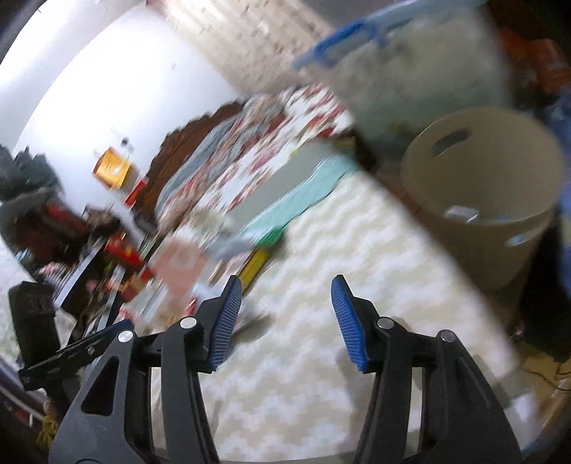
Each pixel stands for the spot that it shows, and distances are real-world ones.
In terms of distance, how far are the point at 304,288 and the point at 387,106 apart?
1.266ft

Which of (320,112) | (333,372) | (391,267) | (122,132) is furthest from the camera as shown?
(122,132)

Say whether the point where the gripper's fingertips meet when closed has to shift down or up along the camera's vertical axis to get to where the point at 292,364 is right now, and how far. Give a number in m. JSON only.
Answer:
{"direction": "down", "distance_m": 0.071}

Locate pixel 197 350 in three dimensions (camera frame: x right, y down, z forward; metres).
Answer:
(-0.032, 0.044, 0.067)

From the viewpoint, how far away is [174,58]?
1.72m

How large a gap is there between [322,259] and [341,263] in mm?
24

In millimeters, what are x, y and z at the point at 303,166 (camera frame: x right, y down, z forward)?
(36, -125, 418)

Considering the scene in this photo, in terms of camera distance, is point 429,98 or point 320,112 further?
point 320,112

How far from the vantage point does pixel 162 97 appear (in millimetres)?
1856

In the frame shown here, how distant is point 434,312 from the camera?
10.9 centimetres

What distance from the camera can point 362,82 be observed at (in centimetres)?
34.9

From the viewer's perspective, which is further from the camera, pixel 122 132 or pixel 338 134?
pixel 122 132

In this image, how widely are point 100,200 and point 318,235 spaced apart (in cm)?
271.0

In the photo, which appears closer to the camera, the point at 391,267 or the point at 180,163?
the point at 391,267

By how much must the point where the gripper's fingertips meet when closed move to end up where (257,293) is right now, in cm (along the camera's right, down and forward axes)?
(-3.3, 3.6, 11.4)

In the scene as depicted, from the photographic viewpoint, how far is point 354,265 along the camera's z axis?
0.607 ft

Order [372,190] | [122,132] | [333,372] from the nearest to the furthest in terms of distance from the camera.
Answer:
[333,372] < [372,190] < [122,132]

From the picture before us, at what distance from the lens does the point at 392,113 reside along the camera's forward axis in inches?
14.31

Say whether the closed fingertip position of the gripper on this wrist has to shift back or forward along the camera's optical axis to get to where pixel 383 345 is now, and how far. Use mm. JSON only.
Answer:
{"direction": "back", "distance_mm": 64}

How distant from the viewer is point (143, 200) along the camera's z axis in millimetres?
2064

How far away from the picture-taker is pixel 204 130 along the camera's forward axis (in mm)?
2131

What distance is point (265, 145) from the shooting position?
1.19 metres

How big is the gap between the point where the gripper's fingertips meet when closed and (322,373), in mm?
72

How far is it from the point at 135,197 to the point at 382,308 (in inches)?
102.95

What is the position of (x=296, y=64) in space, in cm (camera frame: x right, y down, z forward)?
(2.5, -38.7, 40.7)

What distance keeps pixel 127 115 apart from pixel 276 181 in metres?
2.45

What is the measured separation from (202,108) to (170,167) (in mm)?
759
